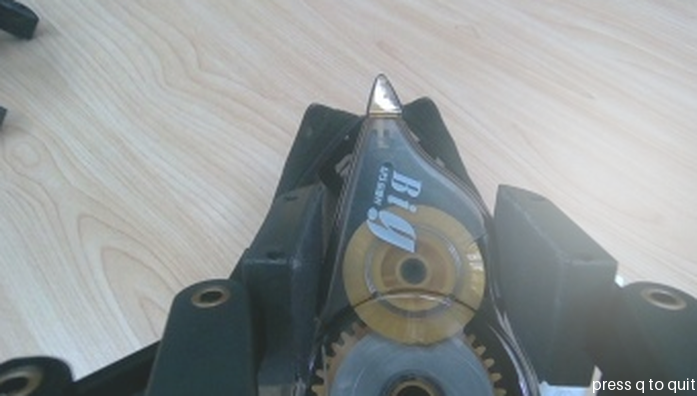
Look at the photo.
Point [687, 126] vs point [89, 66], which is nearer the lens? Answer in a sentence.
Point [687, 126] is closest.
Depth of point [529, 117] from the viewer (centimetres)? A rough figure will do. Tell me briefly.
Depth: 28cm.
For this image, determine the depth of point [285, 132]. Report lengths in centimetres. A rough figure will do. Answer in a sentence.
I'd estimate 28cm.
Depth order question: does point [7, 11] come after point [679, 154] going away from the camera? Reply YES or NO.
YES.
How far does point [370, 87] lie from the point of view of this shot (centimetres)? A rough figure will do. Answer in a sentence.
That's 30cm.
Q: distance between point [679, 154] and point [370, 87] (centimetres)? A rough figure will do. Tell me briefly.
Around 20cm, point to point.
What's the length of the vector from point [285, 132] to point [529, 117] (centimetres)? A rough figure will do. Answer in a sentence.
The distance is about 16cm.
